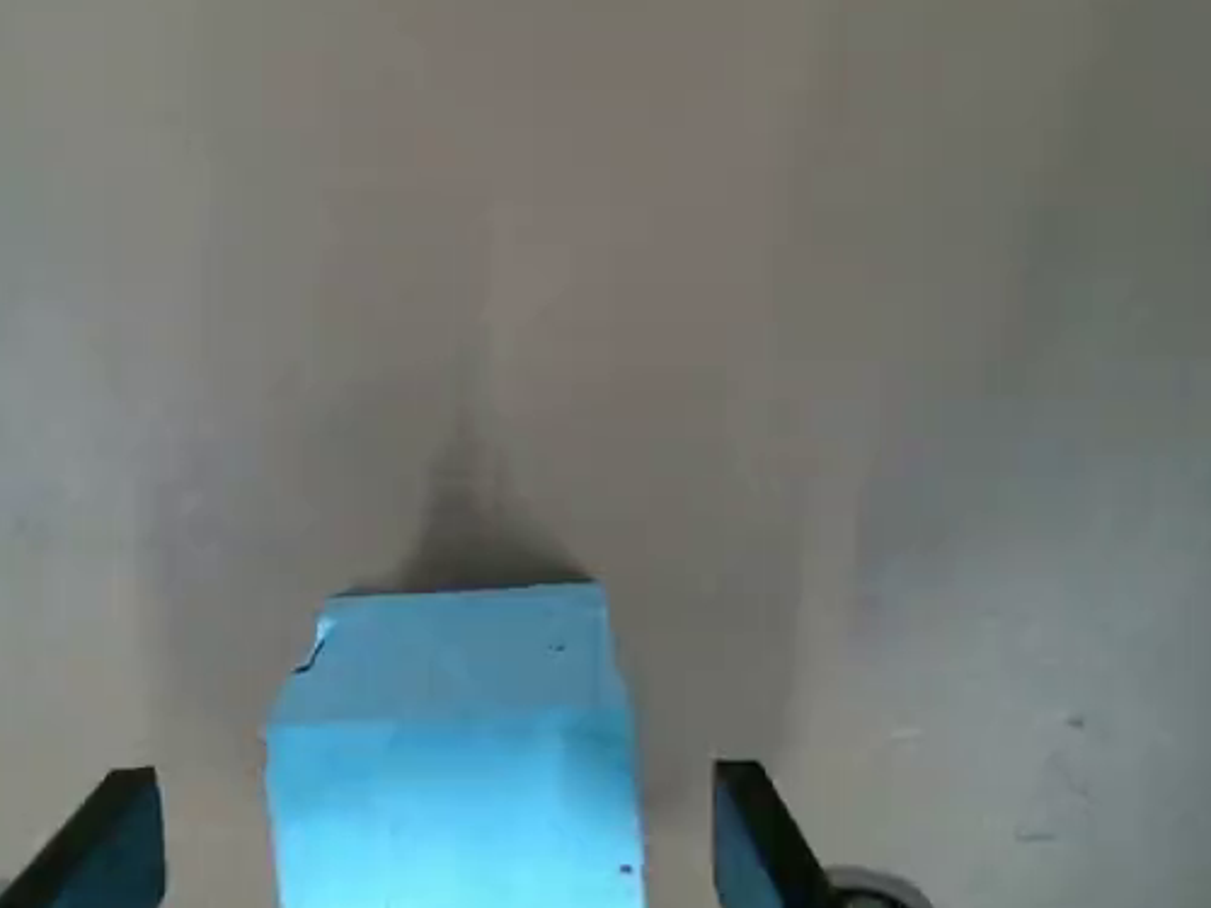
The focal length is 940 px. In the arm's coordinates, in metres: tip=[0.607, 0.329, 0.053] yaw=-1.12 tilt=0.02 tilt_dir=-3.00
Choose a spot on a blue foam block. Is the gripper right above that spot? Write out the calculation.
Blue foam block: at (458, 829)
Where the gripper would land: (445, 770)
Error right in the picture ≈ 0.003 m
Error up in the picture ≈ -0.004 m
Picture right, in the arm's axes = (cos(yaw), sin(yaw)) = (cos(-1.12), sin(-1.12)) = (0.436, -0.900)
Picture up, in the arm's axes = (-sin(yaw), cos(yaw)) = (0.900, 0.436)
Move = error right × picture right + error up × picture up = 0.003 × (0.436, -0.900) + (-0.004) × (0.900, 0.436) = (-0.002, -0.004) m
New position = tip + move = (0.607, 0.329) + (-0.002, -0.004) = (0.605, 0.325) m
Length of the move = √((-0.002)² + (-0.004)²) = 0.004 m
Lined up (within 0.02 m)? 0.004 < 0.02, so yes
